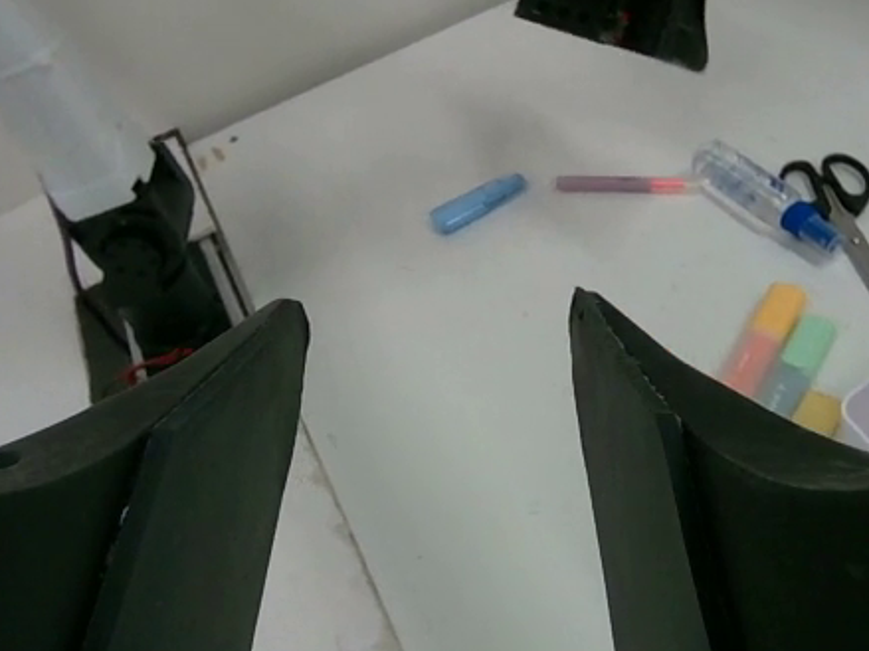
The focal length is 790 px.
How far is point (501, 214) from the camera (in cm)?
63.4
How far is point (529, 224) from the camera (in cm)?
61.9
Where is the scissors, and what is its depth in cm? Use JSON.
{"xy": [838, 200], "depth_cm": 55.8}
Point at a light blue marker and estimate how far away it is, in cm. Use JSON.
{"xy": [450, 216], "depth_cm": 62.7}
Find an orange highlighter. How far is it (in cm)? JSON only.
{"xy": [759, 345], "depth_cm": 46.9}
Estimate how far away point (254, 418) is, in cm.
11.1
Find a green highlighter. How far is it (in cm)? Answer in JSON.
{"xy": [806, 349], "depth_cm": 46.3}
